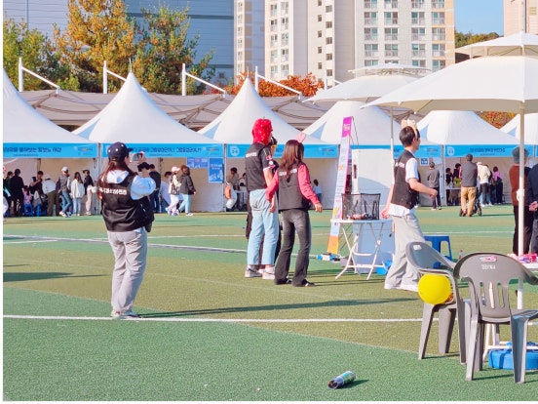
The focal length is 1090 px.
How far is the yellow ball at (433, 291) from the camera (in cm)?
815.6
